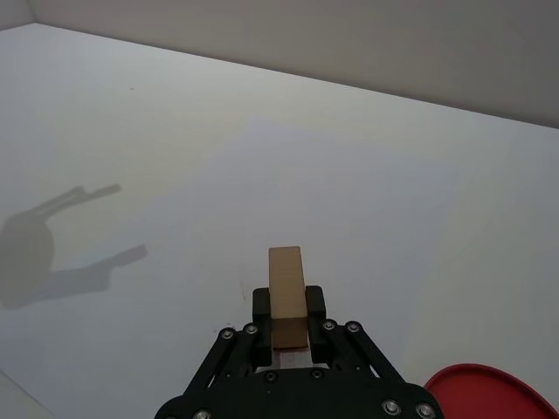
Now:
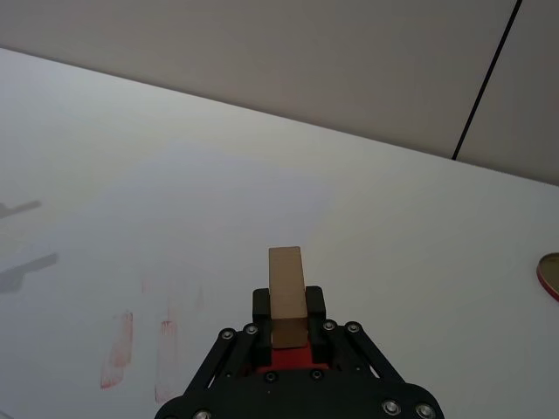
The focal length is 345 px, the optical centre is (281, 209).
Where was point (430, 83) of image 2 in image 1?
out of view
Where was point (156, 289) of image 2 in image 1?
hidden
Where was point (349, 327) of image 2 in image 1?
on the gripper
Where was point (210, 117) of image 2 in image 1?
[290, 93]
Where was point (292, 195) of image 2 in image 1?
[402, 183]
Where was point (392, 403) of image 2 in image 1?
on the gripper
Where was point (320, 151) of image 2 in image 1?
[425, 131]
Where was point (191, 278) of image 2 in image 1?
hidden
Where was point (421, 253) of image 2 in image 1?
out of view
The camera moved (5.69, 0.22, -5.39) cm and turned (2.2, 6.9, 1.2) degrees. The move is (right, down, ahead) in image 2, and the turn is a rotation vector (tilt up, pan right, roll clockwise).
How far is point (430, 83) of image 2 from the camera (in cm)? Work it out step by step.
In image 1: out of view, so can't triangulate
Depth by eye ≈ 42.5 cm
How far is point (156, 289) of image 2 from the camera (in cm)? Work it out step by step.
In image 1: hidden, so can't triangulate
Depth by eye ≈ 26.7 cm
